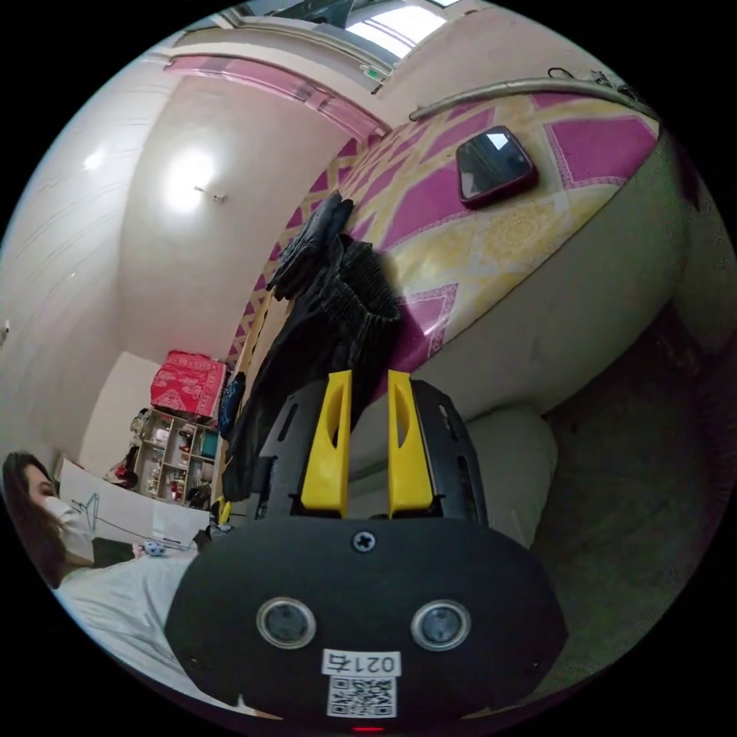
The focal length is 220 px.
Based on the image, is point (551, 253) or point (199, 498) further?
point (199, 498)

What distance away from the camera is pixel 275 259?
203.6cm

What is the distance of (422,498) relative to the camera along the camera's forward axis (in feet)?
0.20

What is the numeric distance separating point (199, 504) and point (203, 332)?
2.35 metres

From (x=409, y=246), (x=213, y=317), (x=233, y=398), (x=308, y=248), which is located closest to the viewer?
(x=409, y=246)

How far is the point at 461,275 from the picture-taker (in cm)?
15.9

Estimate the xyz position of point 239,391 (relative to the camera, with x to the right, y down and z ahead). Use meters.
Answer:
(-0.774, 0.094, 1.133)

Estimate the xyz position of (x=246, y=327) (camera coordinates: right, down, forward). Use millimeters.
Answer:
(-1736, -657, 2676)

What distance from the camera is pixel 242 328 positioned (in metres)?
2.68

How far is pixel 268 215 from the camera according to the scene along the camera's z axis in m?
1.65

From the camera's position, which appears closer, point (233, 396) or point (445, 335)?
point (445, 335)

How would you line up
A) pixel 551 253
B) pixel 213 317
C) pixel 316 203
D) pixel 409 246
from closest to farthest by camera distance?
pixel 551 253, pixel 409 246, pixel 316 203, pixel 213 317

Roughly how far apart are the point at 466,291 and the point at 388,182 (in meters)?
0.50

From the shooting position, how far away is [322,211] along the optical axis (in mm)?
562

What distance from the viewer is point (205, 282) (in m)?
2.03

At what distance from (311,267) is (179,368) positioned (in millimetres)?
3530

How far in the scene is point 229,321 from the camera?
254.2cm

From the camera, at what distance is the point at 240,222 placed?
162.4 centimetres

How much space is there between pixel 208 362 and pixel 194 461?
1534 mm

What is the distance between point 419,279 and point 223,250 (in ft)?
8.61

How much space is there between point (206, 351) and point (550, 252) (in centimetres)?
390.7

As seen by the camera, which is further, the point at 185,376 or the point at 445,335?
the point at 185,376

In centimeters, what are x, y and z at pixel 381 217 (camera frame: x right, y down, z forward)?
(2.0, -30.1, 35.3)
